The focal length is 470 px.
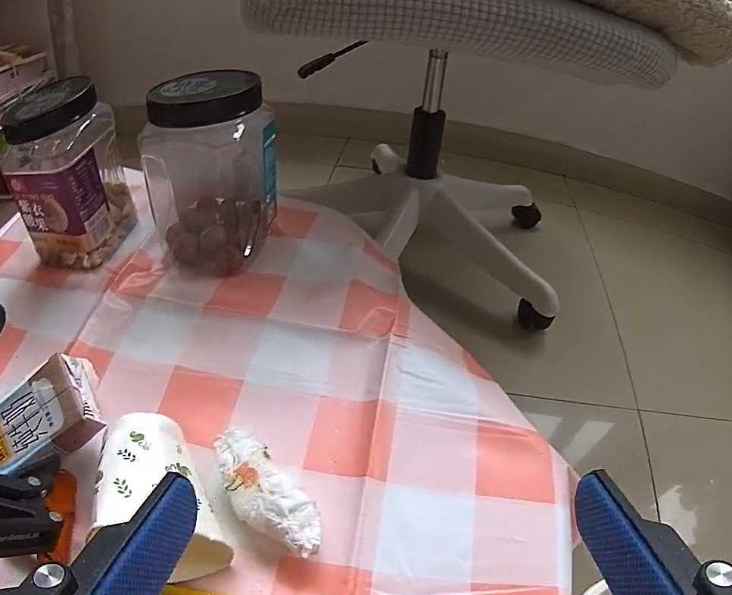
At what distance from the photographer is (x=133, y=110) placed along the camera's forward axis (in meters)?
1.184

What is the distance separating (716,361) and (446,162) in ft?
2.623

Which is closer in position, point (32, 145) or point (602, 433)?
point (32, 145)

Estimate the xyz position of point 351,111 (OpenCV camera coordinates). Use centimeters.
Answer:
(-4.1, -49.1, 116.7)

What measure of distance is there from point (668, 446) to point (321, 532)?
60.8 centimetres

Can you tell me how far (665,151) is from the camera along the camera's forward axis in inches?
41.94

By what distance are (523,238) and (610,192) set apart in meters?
0.444

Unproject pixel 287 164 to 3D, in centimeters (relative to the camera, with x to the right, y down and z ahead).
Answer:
(-19.2, -32.5, 109.9)

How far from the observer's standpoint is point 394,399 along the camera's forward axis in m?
0.309

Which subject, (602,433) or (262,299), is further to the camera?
(602,433)

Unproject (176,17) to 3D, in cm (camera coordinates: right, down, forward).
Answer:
(-50.1, -75.0, 100.3)

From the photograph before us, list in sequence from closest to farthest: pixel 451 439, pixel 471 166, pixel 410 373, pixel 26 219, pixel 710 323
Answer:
pixel 451 439 → pixel 410 373 → pixel 26 219 → pixel 710 323 → pixel 471 166

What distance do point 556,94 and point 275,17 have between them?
0.941m

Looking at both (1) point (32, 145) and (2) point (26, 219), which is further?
(2) point (26, 219)

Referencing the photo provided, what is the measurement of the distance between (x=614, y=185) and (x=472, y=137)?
0.424 m

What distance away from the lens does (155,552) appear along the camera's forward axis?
0.273 feet

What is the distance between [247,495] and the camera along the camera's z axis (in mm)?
233

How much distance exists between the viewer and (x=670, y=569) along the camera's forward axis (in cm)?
6.1

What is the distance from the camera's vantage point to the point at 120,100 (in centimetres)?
116.9

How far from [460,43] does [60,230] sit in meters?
0.396

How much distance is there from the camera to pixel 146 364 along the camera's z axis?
322 millimetres

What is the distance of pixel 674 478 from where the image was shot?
547mm

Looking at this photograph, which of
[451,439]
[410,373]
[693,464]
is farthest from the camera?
[693,464]
